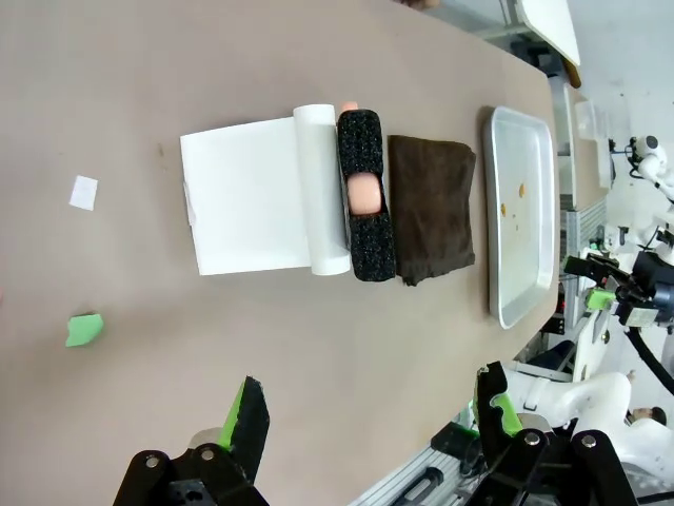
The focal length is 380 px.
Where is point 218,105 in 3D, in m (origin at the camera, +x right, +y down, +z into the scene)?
(-0.090, -0.116, 0.266)

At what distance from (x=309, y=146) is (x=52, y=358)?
8.71 inches

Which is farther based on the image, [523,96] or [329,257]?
[523,96]

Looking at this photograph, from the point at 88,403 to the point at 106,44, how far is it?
9.80 inches

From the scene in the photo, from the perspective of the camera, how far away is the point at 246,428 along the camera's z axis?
0.11 m

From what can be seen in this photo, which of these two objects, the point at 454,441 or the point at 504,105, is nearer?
the point at 504,105

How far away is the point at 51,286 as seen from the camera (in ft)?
0.65

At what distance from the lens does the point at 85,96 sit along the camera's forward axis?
0.20m

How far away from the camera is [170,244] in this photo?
9.99 inches

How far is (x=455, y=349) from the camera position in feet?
1.76

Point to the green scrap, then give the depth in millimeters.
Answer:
[85,330], 215 millimeters

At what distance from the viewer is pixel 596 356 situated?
2.14 m

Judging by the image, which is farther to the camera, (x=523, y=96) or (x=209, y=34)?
(x=523, y=96)

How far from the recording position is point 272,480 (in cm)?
33.2

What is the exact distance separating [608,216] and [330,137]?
367.6 centimetres

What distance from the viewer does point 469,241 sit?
51.2 centimetres

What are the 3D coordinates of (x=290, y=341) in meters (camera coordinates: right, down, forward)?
(-0.042, 0.073, 0.334)

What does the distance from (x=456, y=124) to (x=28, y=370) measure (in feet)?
1.78
